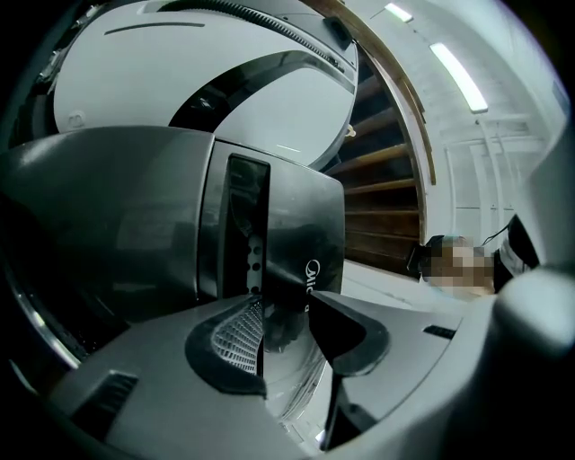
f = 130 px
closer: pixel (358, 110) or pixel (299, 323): pixel (299, 323)
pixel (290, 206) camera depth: 4.2 in
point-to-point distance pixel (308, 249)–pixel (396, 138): 50.6 in
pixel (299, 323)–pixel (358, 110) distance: 59.8 in
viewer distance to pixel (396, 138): 30.6 in
